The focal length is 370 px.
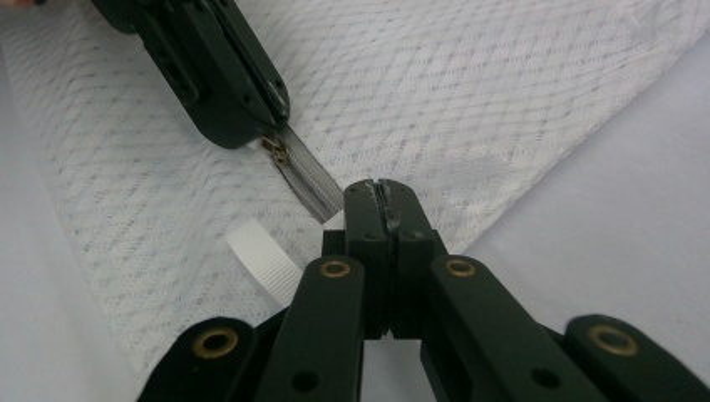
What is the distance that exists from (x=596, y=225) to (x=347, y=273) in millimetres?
84

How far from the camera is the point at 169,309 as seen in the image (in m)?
0.106

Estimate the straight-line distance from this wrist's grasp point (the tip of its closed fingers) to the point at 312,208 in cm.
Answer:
2.3

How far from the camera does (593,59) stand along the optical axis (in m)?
0.133

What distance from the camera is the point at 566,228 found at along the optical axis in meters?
0.107

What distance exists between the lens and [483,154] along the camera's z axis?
0.120 metres

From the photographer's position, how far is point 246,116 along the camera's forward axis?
0.106 m

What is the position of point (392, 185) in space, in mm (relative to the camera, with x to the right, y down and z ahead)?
(10, -4, 91)

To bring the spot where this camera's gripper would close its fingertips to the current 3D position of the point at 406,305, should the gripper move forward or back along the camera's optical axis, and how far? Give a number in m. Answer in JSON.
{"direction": "back", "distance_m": 0.039}

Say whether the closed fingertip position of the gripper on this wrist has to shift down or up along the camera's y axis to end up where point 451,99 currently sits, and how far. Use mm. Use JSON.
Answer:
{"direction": "up", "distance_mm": 43}

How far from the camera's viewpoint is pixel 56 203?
5.05 inches

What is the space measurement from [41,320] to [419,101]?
143 millimetres

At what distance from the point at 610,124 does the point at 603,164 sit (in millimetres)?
16

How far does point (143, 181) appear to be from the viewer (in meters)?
0.127

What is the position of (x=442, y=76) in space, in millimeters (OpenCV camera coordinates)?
(33, -47, 137)

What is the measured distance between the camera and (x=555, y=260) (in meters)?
0.104

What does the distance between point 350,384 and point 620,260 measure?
0.311 feet

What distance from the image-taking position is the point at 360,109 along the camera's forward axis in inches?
5.26

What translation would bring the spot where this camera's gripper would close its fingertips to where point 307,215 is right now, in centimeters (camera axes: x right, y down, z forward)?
(-2.4, -0.2, 0.4)

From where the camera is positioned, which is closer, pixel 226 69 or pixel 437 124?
pixel 226 69

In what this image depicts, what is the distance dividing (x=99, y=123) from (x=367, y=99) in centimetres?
10.1

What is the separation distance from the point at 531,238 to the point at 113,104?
0.157m

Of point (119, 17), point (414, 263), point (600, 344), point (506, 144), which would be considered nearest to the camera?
point (600, 344)

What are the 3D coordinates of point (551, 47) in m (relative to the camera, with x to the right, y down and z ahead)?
(0.075, -0.058, 0.137)

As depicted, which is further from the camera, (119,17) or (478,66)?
(478,66)

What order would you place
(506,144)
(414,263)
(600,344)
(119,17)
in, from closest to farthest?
(600,344), (414,263), (119,17), (506,144)

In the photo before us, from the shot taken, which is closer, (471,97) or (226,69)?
(226,69)
